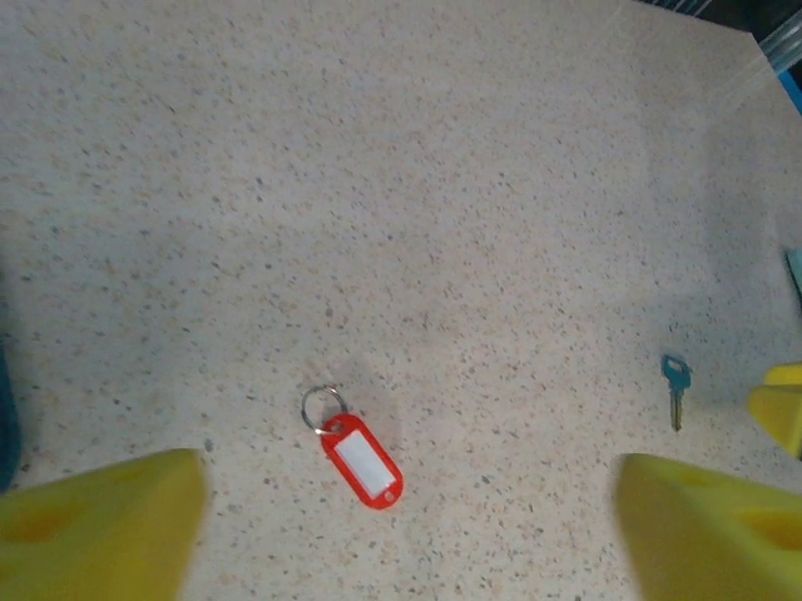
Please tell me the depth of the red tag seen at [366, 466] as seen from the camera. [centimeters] 22.7
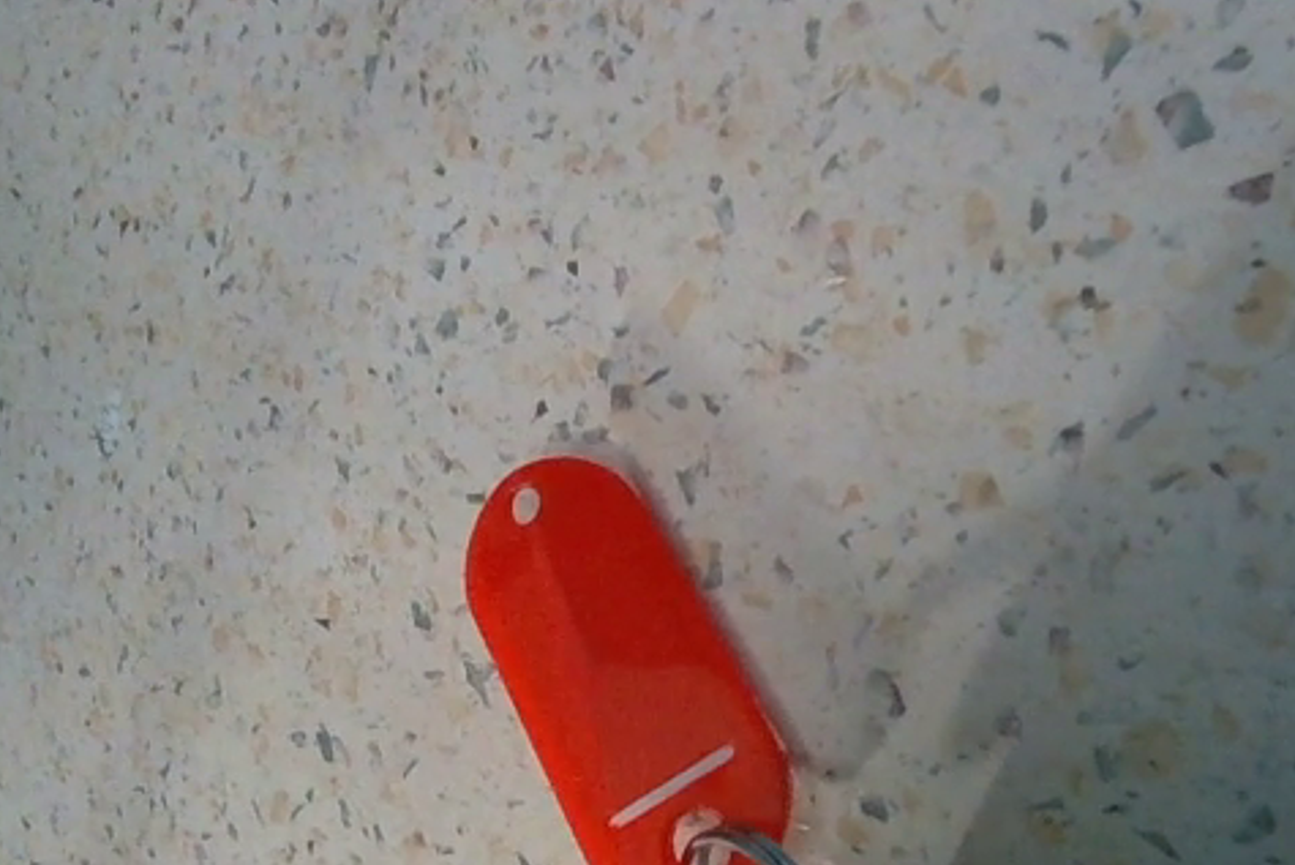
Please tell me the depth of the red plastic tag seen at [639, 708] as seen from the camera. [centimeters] 10.3
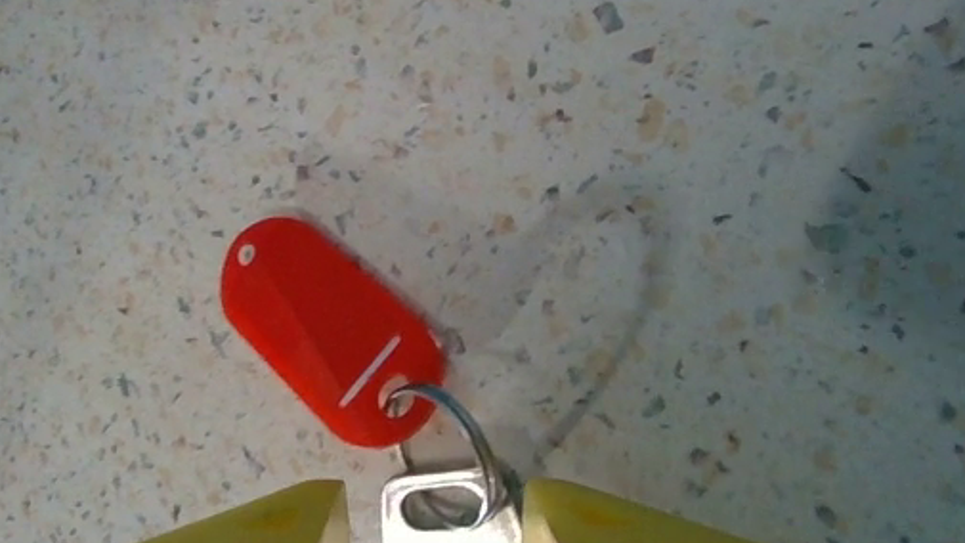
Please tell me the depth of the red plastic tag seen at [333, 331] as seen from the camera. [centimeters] 12.1
